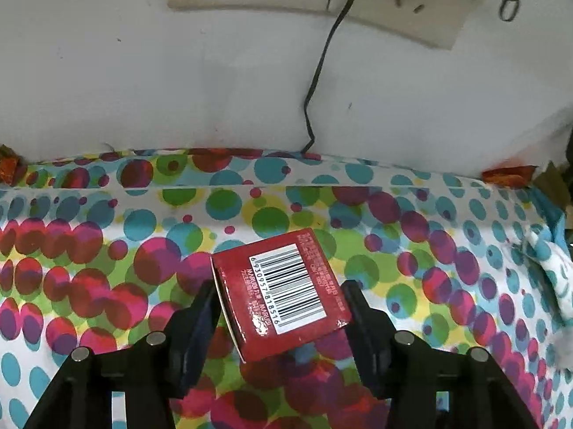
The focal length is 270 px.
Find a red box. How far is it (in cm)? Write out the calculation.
Pixel: (281, 291)
Opposite edges: (223, 311), (334, 274)
Size in pixels = sqrt((334 - 223)^2 + (311 - 274)^2) = 117 px
Physical size ≈ 4.6 cm
Distance = focal length * physical size / size in pixels = 270 * 4.6 / 117 = 10.6 cm
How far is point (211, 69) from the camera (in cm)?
14.6
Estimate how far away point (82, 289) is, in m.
0.136
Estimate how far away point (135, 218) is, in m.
0.167
